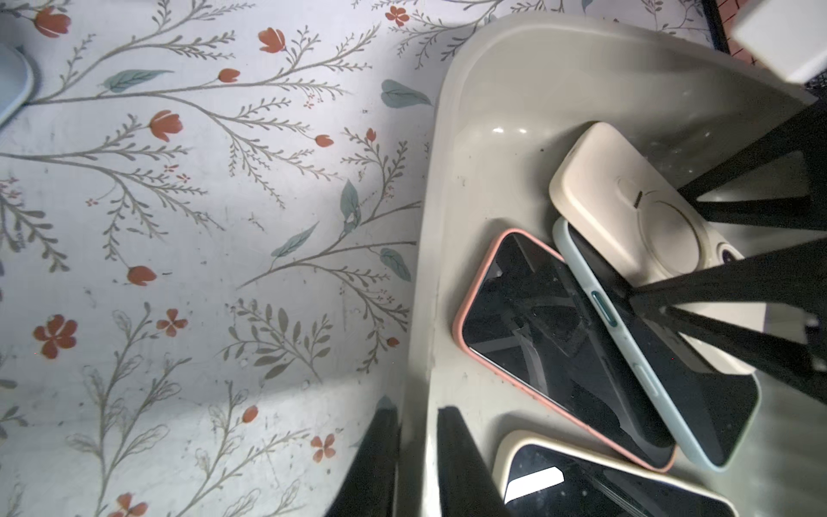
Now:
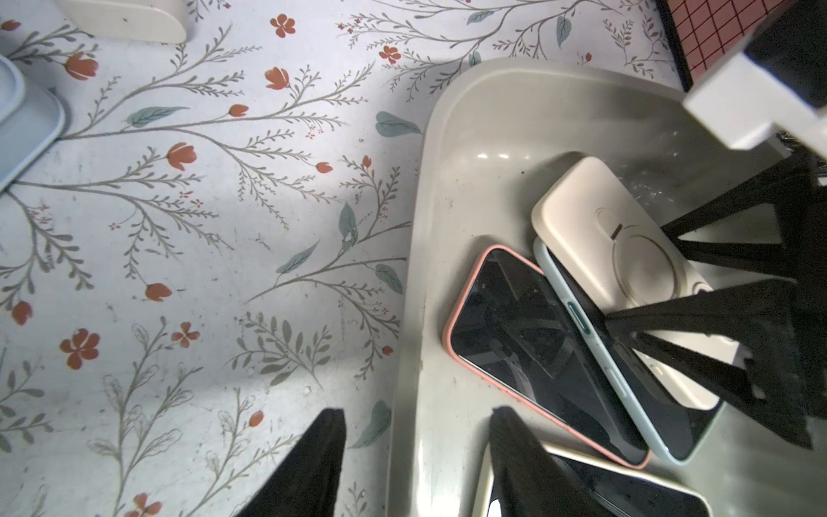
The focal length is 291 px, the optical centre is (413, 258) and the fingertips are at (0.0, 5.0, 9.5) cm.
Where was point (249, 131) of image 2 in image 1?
[241, 98]
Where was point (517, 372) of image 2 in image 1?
[533, 367]
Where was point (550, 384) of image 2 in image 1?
[568, 379]
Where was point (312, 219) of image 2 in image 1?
[311, 198]
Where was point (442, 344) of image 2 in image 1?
[453, 336]
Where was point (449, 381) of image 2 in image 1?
[459, 376]
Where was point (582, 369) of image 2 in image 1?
[600, 362]
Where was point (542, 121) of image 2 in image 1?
[565, 89]
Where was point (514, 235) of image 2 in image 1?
[532, 216]
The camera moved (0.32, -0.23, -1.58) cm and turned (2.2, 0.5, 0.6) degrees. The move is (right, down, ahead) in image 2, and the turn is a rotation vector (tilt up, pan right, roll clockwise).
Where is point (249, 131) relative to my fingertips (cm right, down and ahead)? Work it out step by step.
In image 1: (241, 98)
Lens distortion: small, but non-square pixels can throw off triangulation
Depth ≈ 18.1 cm
Right of the camera ≈ -10.2 cm
Down from the camera ≈ -7.4 cm
Offset = (right, down, depth) − fingertips = (-10.2, -7.4, 18.1) − (0.0, 5.0, 9.5) = (-10.2, -12.4, 8.6) cm
If I closed now, would that point be between the fingertips? no
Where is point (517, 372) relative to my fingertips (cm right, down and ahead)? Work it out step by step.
In image 1: (533, 367)
Lens distortion: small
Corrected for the turn = (533, 367) rotated by (-2.2, -0.5, -0.6) degrees = (533, 378)
Shift in x = 533 − 517 = 16 px
Pixels from centre = 533 − 413 = 120 px
Depth = (focal length × move right − pixels from centre × move ahead) ÷ shift = (291 × 0.32 − 120 × (-1.58)) ÷ 16 = (93.12 − (-189.6)) ÷ 16 = 282.72 ÷ 16 = 17.7 cm
Right of the camera ≈ 6.4 cm
Down from the camera ≈ 6.5 cm
Offset = (right, down, depth) − fingertips = (6.4, 6.5, 17.7) − (0.0, 5.0, 9.5) = (6.4, 1.5, 8.2) cm
If I closed now, would that point be between the fingertips? no
